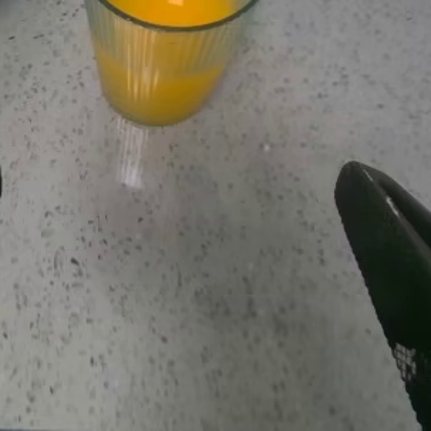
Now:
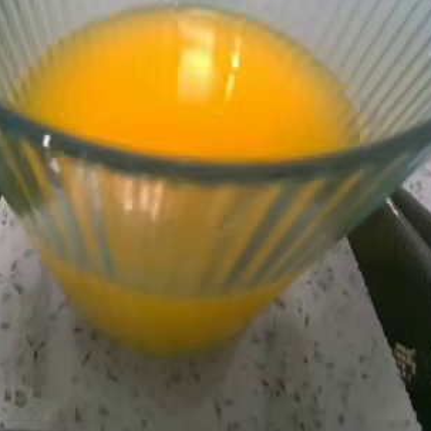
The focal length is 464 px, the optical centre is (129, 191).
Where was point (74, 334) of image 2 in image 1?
[107, 109]
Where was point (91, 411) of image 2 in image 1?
[112, 142]
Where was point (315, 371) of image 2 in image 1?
[219, 139]
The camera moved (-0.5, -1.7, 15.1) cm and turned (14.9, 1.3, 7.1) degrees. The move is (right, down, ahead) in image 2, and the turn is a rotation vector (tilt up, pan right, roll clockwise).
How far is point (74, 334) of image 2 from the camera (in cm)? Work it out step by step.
In image 1: (107, 109)
Lens distortion: small
Without the rotation = (107, 109) rotated by (-14.9, -1.3, -7.1) degrees = (94, 234)
Disparity in y = 234 - 334 = -100 px
Pixels from centre = 234 - 191 = 43 px
Depth = (focal length · move down - pixels from centre · move ahead) / disparity = (464 · (-1.7) - 43 · 15.1) / (-100) = (-788.8 - 649.3) / (-100) = -1438.1 / (-100) = 14.4 cm
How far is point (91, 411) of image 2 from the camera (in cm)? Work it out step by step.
In image 1: (112, 142)
Lens distortion: small
Without the rotation = (112, 142) rotated by (-14.9, -1.3, -7.1) degrees = (103, 266)
Disparity in y = 266 - 411 = -145 px
Pixels from centre = 266 - 191 = 75 px
Depth = (focal length · move down - pixels from centre · move ahead) / disparity = (464 · (-1.7) - 75 · 15.1) / (-145) = (-788.8 - 1132.5) / (-145) = -1921.3 / (-145) = 13.3 cm
